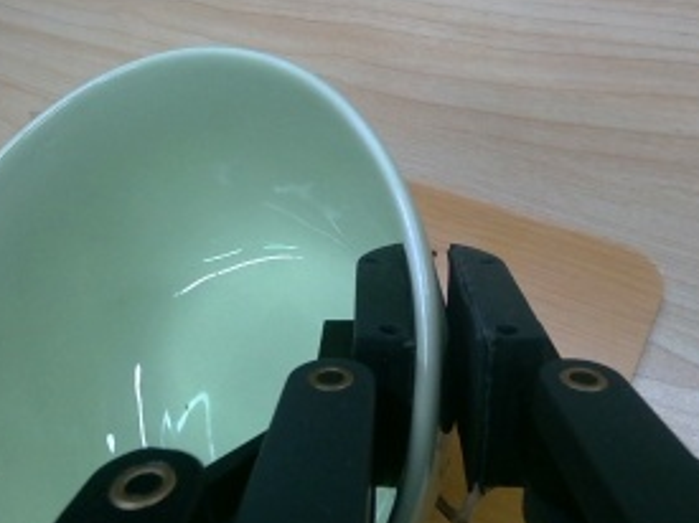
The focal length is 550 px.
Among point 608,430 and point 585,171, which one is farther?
point 585,171

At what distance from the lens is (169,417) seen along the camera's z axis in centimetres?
17.5

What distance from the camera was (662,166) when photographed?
6.56 inches

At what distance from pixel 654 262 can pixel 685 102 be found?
0.057 m

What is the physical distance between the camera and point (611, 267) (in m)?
0.159

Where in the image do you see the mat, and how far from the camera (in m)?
(590,295), 0.159 m

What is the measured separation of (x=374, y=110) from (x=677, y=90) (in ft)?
0.346

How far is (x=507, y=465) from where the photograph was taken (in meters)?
0.074

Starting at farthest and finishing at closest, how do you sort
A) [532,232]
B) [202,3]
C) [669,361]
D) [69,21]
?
[69,21] → [202,3] → [532,232] → [669,361]

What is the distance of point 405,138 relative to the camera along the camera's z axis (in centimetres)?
20.4

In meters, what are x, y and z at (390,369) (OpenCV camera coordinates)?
(0.006, 0.015, 0.075)

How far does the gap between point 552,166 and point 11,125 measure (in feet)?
0.892

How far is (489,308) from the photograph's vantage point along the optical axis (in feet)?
0.260

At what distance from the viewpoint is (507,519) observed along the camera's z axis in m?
0.145

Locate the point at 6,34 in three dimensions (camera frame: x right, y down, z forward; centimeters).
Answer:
(-19.9, -13.3, 32.9)

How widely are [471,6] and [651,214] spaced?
11.1cm

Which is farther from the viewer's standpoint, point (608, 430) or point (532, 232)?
point (532, 232)

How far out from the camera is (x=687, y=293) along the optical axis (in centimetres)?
15.1
